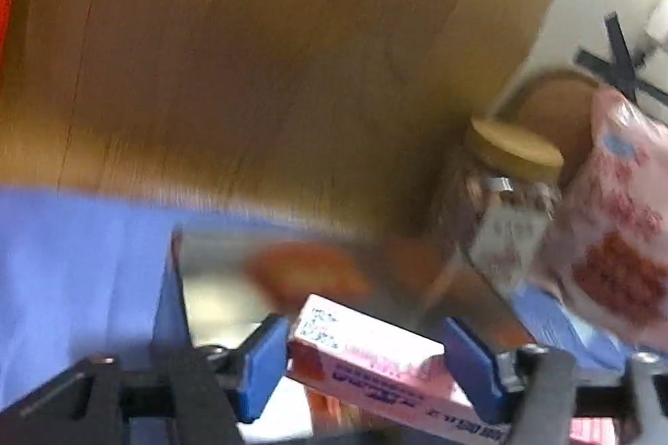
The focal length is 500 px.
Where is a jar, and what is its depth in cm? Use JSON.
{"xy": [498, 194], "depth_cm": 40.4}
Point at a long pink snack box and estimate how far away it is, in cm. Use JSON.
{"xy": [371, 364], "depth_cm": 13.6}
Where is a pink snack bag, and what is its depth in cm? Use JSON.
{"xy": [651, 206], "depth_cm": 45.6}
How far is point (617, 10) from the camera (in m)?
0.45
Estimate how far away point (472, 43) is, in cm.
40.6
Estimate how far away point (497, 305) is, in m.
0.32
